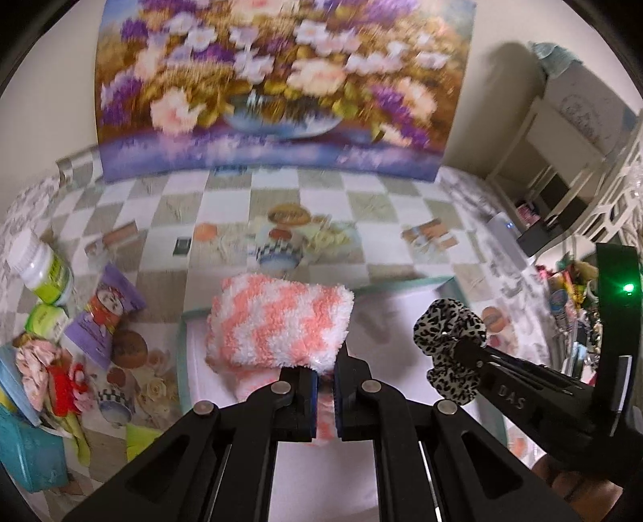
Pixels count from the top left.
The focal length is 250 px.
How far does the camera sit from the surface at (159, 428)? Maybe 0.155 m.
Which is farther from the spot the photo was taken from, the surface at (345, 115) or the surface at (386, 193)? It's the surface at (386, 193).
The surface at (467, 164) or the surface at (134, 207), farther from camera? The surface at (467, 164) is farther.
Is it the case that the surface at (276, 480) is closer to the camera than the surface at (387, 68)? Yes
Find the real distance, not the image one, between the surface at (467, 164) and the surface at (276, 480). Close to 0.666 m.
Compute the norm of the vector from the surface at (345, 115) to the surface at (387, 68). Somewhere around 0.103 m.
